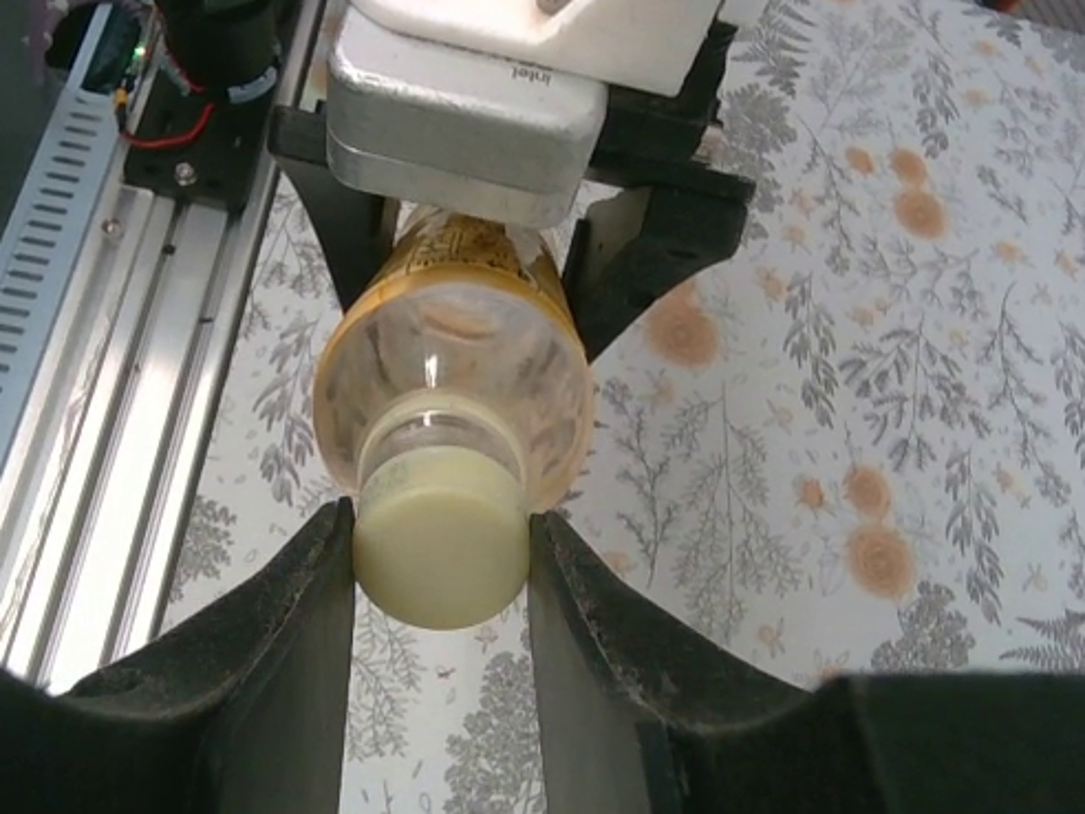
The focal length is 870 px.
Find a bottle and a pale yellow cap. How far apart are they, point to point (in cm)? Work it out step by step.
Bottle: pixel (453, 387), depth ~ 16.6 cm
Pale yellow cap: pixel (442, 515), depth ~ 13.9 cm
Difference across the image ~ 2.1 cm
Depth difference = 16.6 - 13.9 = 2.7 cm
Total distance = sqrt(difference across the image**2 + depth difference**2) = sqrt(2.1**2 + 2.7**2) = 3.4 cm
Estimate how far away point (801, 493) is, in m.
0.50
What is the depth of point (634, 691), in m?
0.07
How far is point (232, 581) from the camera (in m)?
0.42
